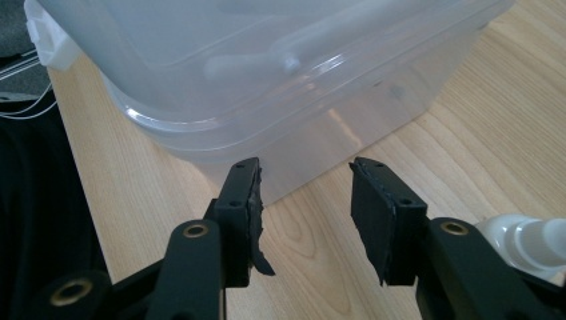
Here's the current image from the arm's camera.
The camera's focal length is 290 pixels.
Guess how far the point at (136, 190) is from the lens. Tell me briefly.
=> The estimated depth of the point at (136, 190) from the camera is 20.6 cm.
Am I right that the point at (407, 19) is closer to the camera than the point at (18, 20), or not?
=> Yes
Tell me if the point at (549, 14) is nearer to the camera than 10 cm.
=> No
From the camera, how far is the point at (483, 127)? Tell me briefly.
=> The camera is separated from the point at (483, 127) by 20.3 cm.
Is it more than 14 cm from the camera to the point at (155, 210)?
=> Yes
the depth at the point at (346, 162)? Tell me briefly.
=> Relative to the camera, the point at (346, 162) sits at a depth of 20.2 cm.
